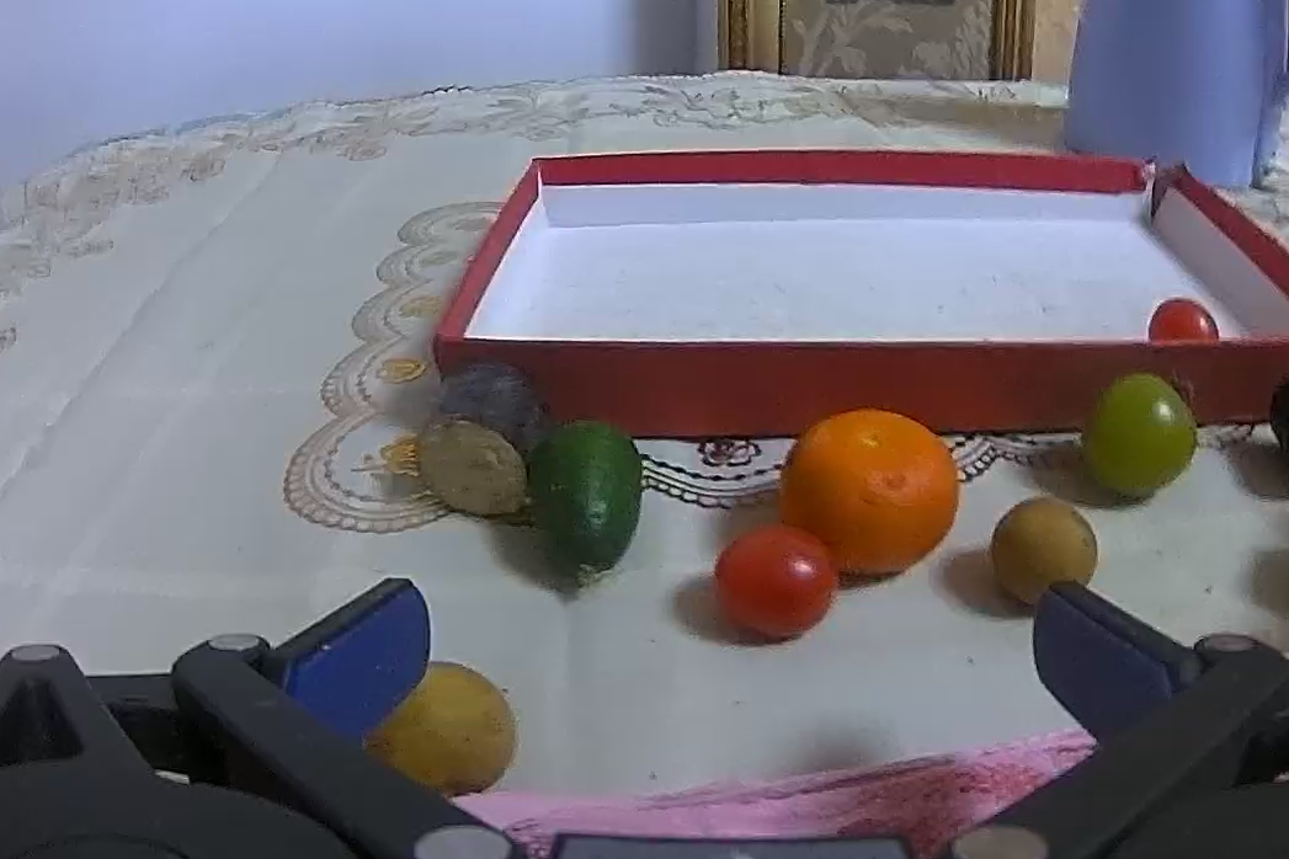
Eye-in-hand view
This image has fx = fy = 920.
<question>Imagine wiping the image blank with a sideways stroke beginning at the left border. Does the blue kettle vanish ahead of the centre point?</question>
<answer>No</answer>
<question>If the blue kettle and the red tomato located at (775, 577) were slid sideways until both sat on one line of sight from the camera, which would be hidden behind the other, the red tomato located at (775, 577) or the blue kettle?</question>
<answer>The blue kettle</answer>
<question>When the red tomato located at (775, 577) and the blue kettle are slid together sideways, which edge of the red tomato located at (775, 577) makes contact, right or left?</question>
<answer>Right</answer>
<question>From the camera's view, to catch the red tomato located at (775, 577) before it topples sideways into the yellow fruit located at (1042, 544), put the support on its right or left side?</question>
<answer>Right</answer>
<question>If you stood opposite the camera facing the lens, which side is the yellow fruit located at (1042, 544) on, right or left?</question>
<answer>Left</answer>
